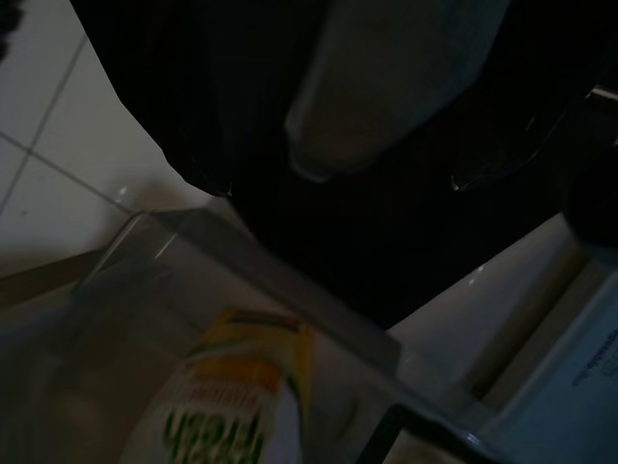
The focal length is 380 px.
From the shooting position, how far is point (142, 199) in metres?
0.636

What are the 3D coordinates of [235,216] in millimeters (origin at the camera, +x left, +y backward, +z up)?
(119, -632, 41)

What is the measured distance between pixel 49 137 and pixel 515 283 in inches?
31.22

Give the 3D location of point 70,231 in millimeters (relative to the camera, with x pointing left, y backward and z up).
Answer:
(397, -648, 17)

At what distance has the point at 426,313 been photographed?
25.40 inches

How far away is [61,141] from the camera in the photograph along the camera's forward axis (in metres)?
0.628

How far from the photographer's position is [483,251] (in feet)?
2.033

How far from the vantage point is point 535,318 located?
636 millimetres

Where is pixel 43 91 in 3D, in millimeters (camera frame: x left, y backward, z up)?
(424, -619, 241)

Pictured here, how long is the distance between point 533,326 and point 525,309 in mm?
33

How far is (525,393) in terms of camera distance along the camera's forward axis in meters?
0.585

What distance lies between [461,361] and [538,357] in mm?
116

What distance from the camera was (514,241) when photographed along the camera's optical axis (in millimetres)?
612

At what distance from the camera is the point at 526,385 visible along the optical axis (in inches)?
23.28

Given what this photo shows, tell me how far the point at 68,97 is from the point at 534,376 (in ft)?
2.795

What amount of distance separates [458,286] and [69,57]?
0.723 meters

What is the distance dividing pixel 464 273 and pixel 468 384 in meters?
0.196

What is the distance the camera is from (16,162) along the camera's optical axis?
25.04 inches
